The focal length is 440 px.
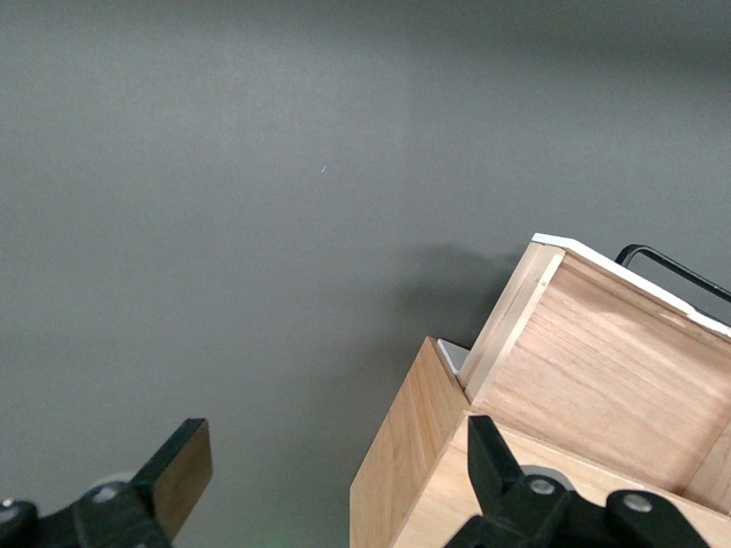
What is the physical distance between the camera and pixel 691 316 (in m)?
0.413

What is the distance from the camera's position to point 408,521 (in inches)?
16.23

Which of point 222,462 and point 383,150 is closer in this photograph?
point 383,150

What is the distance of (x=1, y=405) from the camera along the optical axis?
0.601 metres

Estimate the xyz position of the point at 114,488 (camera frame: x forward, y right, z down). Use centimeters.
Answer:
(10.7, -6.2, 5.1)

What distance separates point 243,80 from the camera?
51.8cm

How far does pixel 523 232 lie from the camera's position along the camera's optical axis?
569 mm

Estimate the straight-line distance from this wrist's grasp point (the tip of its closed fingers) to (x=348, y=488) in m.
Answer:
0.541

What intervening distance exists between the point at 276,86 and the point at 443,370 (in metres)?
0.381

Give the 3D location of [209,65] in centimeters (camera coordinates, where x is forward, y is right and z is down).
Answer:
(51.3, -18.6, -24.9)

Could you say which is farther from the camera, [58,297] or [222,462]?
[222,462]

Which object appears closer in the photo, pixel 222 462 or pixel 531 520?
pixel 531 520

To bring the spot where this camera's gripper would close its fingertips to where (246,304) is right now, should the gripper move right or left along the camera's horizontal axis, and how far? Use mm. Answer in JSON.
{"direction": "left", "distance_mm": 150}

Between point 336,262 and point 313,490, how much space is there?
1.124ft

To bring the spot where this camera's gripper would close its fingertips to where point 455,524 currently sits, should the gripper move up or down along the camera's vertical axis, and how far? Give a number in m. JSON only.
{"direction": "down", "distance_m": 0.169}

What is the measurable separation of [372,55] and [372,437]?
1.644ft

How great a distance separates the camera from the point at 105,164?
0.534 m

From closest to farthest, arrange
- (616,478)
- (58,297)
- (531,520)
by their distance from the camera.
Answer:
(531,520) < (616,478) < (58,297)

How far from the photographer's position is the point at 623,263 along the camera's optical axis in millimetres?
432

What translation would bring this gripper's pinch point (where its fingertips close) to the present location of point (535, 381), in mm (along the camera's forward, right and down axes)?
(318, 192, 50)

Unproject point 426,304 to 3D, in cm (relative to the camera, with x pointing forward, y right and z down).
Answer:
(58.7, 7.6, 3.4)

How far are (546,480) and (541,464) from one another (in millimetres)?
331

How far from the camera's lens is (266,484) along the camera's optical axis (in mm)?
641

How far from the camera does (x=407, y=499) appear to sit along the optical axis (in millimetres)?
429

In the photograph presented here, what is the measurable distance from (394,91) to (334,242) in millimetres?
196

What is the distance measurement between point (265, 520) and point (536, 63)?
2.372 feet

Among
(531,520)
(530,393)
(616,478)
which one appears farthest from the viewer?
(530,393)
